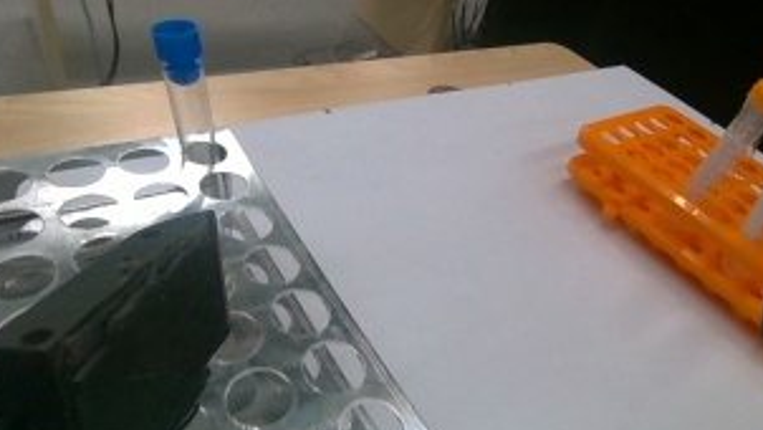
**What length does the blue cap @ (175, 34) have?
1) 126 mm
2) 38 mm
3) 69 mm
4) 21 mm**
4) 21 mm

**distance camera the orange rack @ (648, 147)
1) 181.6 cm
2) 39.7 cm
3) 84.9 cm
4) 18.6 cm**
2) 39.7 cm

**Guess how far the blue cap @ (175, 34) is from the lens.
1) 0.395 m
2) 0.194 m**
2) 0.194 m

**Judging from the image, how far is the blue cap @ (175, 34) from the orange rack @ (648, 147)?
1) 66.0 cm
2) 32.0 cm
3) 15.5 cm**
2) 32.0 cm

